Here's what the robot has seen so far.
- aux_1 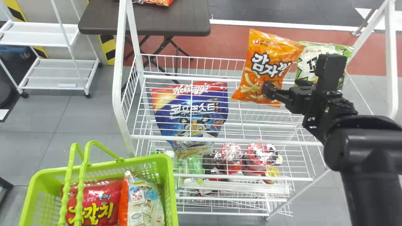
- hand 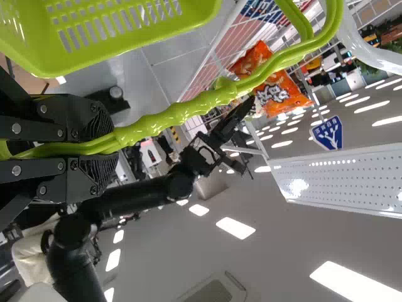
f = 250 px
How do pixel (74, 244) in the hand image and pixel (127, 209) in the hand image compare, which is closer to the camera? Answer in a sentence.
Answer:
The nearer to the camera, of pixel (74, 244) in the hand image and pixel (127, 209) in the hand image, is pixel (74, 244) in the hand image.
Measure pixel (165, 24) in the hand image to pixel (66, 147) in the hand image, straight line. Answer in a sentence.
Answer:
The real-world distance between pixel (165, 24) in the hand image and pixel (66, 147) in the hand image is approximately 24 cm.
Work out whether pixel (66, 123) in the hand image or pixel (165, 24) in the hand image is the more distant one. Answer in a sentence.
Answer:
Seen from the camera, of pixel (66, 123) in the hand image and pixel (165, 24) in the hand image the further one is pixel (165, 24) in the hand image.
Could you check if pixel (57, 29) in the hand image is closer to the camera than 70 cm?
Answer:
Yep.
